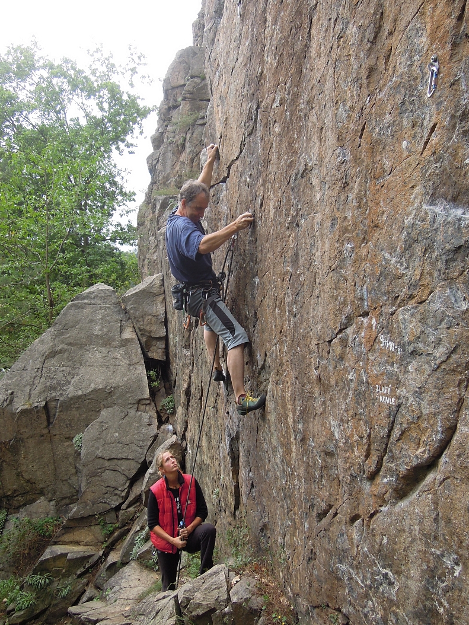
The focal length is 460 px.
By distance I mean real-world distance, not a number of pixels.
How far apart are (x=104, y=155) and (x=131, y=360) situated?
50.4ft

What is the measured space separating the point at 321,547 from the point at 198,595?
1608mm

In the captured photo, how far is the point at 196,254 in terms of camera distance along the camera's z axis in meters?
4.68

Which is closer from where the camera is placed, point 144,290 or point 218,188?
point 218,188

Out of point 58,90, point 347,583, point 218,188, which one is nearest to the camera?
point 347,583

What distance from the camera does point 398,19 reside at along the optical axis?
2498 millimetres

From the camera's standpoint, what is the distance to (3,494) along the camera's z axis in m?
10.0

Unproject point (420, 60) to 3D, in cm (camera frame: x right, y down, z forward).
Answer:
(95, -129, 235)

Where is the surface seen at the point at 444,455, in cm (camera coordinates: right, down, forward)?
(100, 68, 220)

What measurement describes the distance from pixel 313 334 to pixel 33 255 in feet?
42.0

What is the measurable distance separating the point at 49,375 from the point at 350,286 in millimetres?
8908

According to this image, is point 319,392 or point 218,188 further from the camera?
point 218,188

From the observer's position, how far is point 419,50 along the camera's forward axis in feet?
7.73

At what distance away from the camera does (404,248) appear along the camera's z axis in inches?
97.5

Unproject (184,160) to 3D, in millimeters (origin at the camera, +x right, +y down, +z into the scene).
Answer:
(-1231, -3761, 11340)

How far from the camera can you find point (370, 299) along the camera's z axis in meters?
2.75

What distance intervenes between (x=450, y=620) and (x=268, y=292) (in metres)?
2.79

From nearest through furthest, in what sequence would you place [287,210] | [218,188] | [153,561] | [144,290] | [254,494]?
[287,210]
[254,494]
[218,188]
[153,561]
[144,290]

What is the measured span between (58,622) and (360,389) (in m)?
8.55

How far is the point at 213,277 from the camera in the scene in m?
5.12

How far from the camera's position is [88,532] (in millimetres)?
9373

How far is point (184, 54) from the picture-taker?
12.8 m

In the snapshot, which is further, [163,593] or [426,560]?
[163,593]
